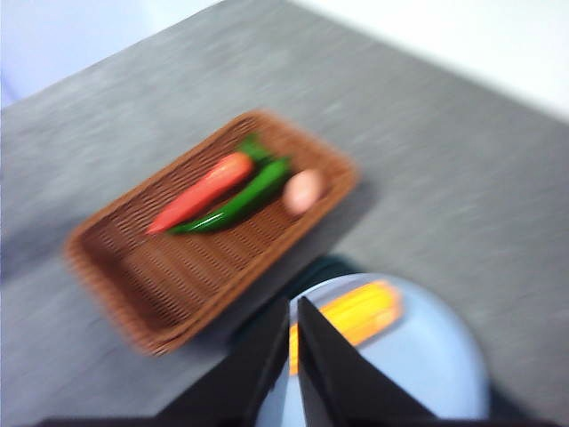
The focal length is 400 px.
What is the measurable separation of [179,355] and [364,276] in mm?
204

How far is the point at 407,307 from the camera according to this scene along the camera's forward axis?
40.1 centimetres

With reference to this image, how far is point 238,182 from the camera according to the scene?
1.640ft

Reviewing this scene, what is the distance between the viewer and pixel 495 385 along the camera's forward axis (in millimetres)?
365

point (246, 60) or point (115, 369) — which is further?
point (246, 60)

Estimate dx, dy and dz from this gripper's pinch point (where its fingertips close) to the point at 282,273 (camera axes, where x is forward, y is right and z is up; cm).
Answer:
(32.9, -1.2, -4.0)

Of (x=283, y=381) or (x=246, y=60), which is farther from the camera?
(x=246, y=60)

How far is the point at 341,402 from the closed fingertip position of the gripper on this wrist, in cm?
5.6

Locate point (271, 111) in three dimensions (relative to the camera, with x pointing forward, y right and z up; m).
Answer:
(0.633, -0.032, 0.159)

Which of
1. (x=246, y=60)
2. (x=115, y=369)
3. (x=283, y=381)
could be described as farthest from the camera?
(x=246, y=60)

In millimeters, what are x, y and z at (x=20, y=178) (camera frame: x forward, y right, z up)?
(585, -395, 49)

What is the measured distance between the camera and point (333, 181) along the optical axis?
18.63 inches

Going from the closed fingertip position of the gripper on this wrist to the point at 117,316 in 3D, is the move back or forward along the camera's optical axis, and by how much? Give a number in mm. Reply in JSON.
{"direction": "forward", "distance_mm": 249}

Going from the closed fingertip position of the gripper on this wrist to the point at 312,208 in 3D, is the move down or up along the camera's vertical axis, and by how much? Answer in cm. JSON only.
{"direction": "up", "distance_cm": 3.4}

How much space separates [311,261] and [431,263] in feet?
0.437

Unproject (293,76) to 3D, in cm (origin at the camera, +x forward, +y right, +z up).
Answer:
(68.6, 0.4, 23.3)

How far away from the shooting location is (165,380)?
392mm

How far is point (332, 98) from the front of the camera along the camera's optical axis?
0.640 metres

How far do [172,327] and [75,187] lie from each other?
0.941ft

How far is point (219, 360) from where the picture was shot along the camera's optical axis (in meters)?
0.399

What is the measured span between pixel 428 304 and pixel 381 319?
55mm

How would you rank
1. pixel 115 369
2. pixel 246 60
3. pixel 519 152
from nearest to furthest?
1. pixel 115 369
2. pixel 519 152
3. pixel 246 60

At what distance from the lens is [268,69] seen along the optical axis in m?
0.704

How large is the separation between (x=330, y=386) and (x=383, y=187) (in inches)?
18.33

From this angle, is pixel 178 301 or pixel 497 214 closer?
pixel 178 301

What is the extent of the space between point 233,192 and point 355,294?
21.3 cm

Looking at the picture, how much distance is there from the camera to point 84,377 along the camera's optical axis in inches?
15.76
